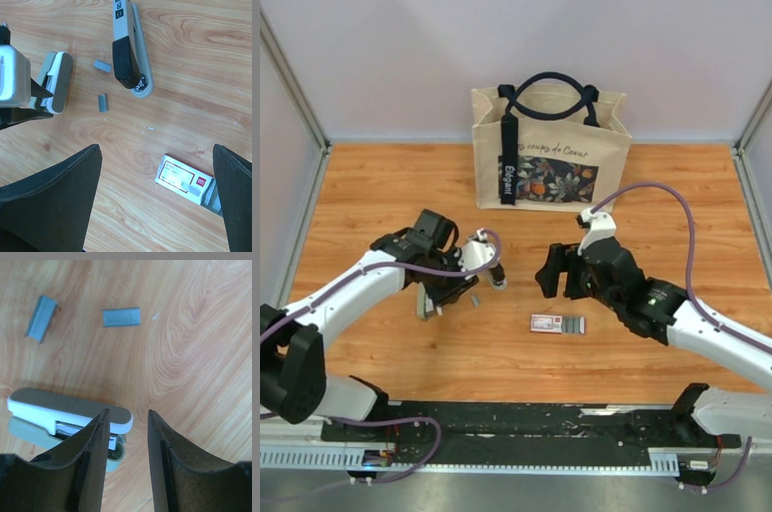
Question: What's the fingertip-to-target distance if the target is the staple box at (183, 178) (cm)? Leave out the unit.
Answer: 15.2

